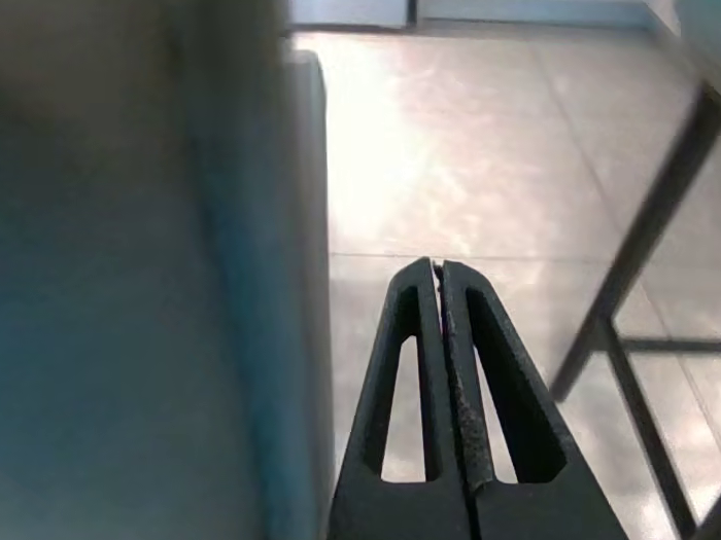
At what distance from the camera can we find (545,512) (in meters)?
0.07

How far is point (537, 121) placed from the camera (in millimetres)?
1688

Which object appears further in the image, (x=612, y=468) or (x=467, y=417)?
(x=612, y=468)

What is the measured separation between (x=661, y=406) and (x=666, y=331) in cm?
18.0

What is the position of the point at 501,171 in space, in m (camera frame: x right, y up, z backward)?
(0.319, 0.223, -1.495)

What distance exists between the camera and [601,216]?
1365 millimetres

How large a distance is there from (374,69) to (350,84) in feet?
0.40

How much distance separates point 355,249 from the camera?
124.5 cm

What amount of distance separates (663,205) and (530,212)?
65.5cm

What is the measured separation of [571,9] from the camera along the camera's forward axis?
2.14 m

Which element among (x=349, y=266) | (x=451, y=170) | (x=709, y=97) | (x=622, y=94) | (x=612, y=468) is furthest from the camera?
(x=622, y=94)

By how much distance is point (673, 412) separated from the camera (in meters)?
0.96

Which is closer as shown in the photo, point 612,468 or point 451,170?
point 612,468

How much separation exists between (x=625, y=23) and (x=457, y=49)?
0.60 metres

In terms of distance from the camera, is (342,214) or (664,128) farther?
(664,128)

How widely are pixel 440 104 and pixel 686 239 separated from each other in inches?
28.52

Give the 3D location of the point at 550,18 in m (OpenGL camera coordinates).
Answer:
(0.618, 0.816, -2.157)

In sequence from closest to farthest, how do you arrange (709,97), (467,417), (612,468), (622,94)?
(467,417)
(709,97)
(612,468)
(622,94)

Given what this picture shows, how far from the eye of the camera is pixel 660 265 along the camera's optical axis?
1245 mm

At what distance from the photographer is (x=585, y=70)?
1.97 m

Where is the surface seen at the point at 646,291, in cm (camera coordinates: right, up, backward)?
(52.4, -3.9, -118.5)

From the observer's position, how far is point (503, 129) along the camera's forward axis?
1.65 metres

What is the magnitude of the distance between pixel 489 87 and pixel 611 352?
3.931 feet
